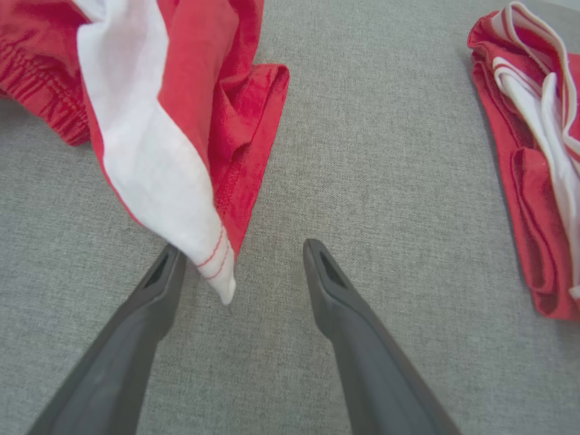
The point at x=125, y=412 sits 5.7 centimeters from the camera.
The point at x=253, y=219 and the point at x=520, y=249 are 12.2 centimeters apart.
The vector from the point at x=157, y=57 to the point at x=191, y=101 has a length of 2.4 centimeters.
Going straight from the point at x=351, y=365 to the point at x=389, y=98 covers 15.2 centimeters.
